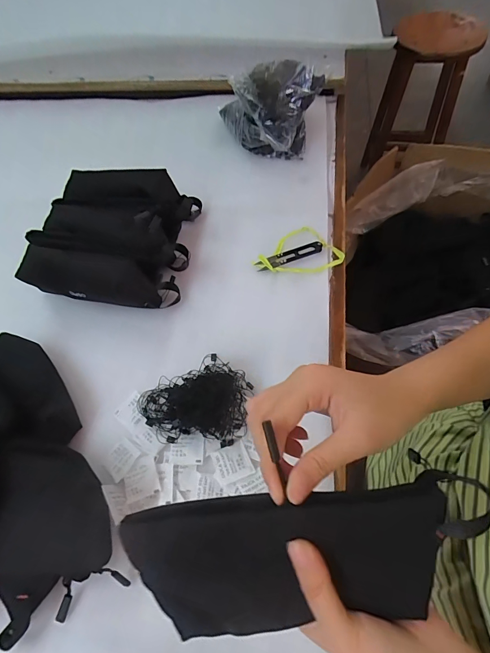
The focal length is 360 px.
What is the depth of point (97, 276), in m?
0.460
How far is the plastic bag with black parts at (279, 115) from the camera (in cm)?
61.9
